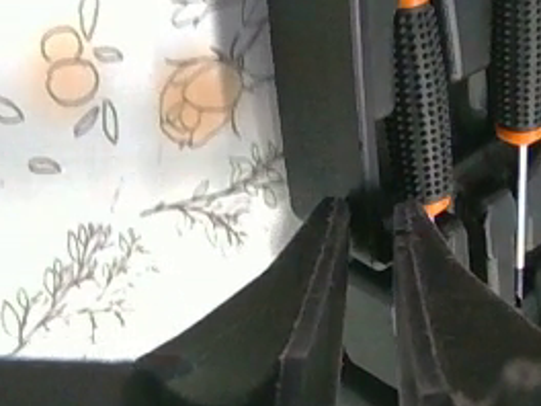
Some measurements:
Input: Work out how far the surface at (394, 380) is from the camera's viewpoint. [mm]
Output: The surface at (394, 380) sits about 168mm away.
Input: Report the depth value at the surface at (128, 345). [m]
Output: That's 0.161m.
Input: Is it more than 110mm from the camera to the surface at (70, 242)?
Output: yep
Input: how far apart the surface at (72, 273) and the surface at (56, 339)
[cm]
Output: Somewhere around 1.2cm.
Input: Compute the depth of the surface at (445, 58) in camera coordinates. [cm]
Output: Maybe 15.8cm.
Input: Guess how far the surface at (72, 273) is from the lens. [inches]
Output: About 5.9in from the camera.
